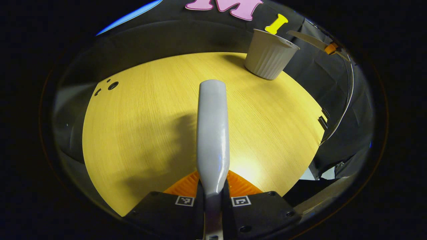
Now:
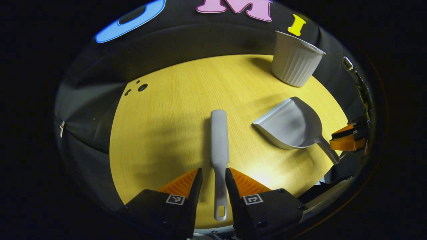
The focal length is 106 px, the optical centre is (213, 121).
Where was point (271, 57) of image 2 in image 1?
[244, 54]
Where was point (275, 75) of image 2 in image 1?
[248, 70]
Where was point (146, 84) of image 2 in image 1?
[116, 82]
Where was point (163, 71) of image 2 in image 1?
[135, 69]
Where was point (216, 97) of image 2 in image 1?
[193, 90]
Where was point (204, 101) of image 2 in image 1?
[182, 94]
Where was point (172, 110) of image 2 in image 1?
[147, 106]
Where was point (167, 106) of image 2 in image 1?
[141, 102]
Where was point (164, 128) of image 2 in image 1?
[140, 126]
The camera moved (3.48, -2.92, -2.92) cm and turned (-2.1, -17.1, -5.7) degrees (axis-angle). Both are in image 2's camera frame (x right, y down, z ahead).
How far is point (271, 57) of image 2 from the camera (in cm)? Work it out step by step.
Same point in image 1: (244, 54)
Lens distortion: too large to triangulate
Depth by eye ≈ 48.9 cm
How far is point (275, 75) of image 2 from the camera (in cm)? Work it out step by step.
Same point in image 1: (248, 70)
Lens distortion: too large to triangulate
Depth by eye ≈ 38.4 cm
